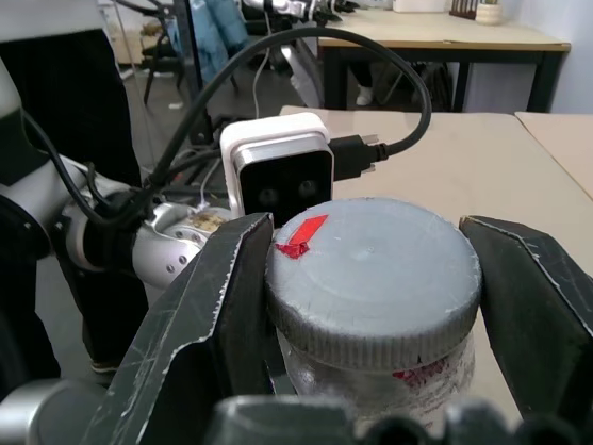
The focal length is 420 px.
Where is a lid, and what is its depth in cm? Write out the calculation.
Location: (375, 282)
Opposite edges: (266, 285), (480, 285)
Apparent span = 480 − 266 = 214 px
Real span ≈ 4.4 cm
Depth = focal length × real span ÷ apparent span = 420 × 4.4 ÷ 214 = 8.6 cm
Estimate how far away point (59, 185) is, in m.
0.310
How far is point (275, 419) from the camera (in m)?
0.051
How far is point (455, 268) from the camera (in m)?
0.088
